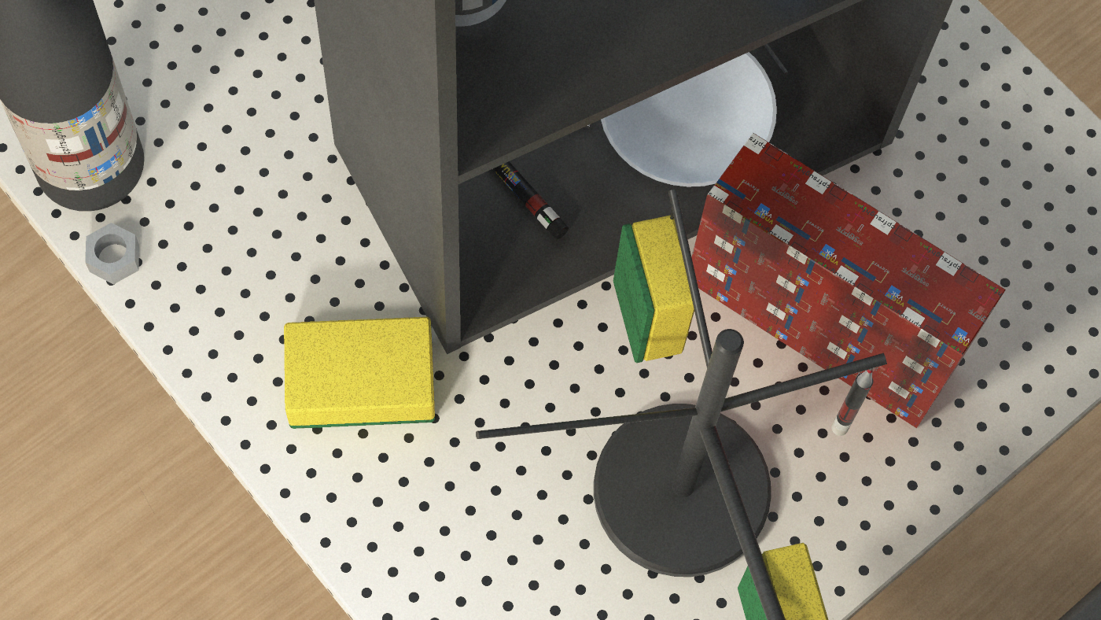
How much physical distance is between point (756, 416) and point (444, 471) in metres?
0.246

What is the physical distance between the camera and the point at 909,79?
5.193 feet

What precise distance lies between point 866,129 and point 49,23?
2.175 feet

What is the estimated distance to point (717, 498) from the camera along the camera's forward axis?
5.131 feet

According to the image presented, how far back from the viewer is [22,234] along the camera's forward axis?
2.310 m

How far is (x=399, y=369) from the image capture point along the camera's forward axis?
156.5 cm

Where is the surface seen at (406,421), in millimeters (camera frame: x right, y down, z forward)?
(-111, 86, 1587)

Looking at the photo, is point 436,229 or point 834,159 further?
point 834,159

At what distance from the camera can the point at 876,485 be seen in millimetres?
1587

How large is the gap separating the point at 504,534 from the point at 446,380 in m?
0.132

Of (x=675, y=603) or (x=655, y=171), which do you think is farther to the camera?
(x=655, y=171)

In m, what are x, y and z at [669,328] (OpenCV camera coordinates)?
(0.080, 0.012, 1.389)

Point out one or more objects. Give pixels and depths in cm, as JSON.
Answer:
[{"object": "marker", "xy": [852, 403], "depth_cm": 145.8}]

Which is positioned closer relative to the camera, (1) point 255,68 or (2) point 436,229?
(2) point 436,229

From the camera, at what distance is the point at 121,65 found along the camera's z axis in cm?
169.8

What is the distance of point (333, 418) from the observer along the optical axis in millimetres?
1569

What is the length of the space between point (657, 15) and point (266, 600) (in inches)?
39.61

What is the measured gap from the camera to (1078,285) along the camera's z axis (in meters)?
1.655
